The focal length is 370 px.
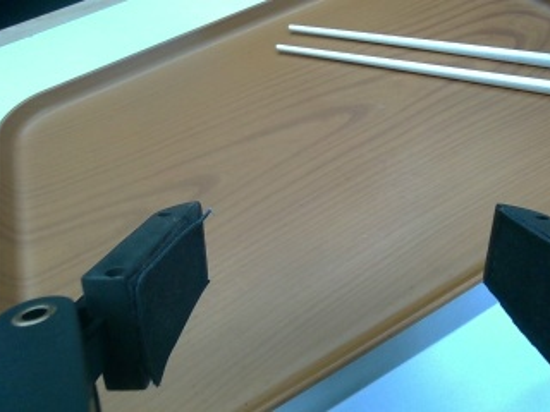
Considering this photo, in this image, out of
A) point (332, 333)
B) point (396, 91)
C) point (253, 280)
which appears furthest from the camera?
point (396, 91)

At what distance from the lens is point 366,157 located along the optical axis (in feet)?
0.664

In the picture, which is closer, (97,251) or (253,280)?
(253,280)

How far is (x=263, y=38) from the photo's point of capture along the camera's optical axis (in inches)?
11.35

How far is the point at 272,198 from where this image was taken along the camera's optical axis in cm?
20.0

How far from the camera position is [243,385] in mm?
150

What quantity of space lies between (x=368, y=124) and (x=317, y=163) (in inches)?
1.62

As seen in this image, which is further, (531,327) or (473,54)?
(473,54)

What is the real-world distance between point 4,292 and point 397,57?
0.859ft

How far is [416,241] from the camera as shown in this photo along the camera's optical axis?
0.169 metres

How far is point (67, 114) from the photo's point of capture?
0.281 metres

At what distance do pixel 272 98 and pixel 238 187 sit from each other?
74 mm

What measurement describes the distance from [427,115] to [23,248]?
0.779ft

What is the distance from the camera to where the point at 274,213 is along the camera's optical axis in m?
0.194

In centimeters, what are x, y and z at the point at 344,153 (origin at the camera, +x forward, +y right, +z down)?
(20.7, 3.9, -2.9)

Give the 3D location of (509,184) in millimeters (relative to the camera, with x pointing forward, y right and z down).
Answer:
(174, 116, -11)

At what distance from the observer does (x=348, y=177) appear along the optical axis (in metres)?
0.197
